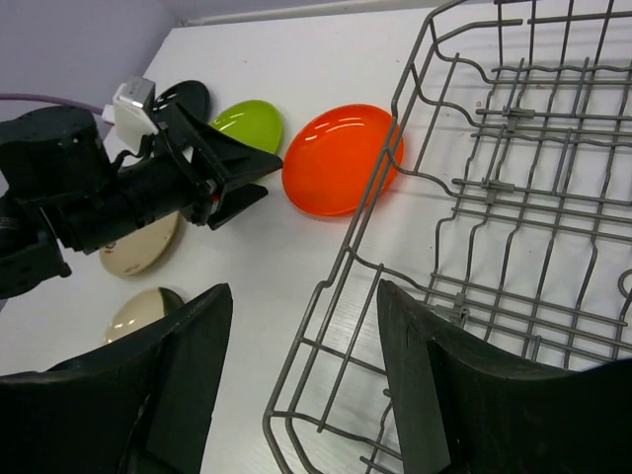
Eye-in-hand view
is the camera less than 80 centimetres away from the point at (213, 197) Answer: Yes.
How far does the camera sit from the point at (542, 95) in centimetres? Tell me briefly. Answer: Around 39.0 centimetres.
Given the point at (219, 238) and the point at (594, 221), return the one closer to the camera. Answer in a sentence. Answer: The closer one is the point at (594, 221).
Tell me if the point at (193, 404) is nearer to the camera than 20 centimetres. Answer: Yes.
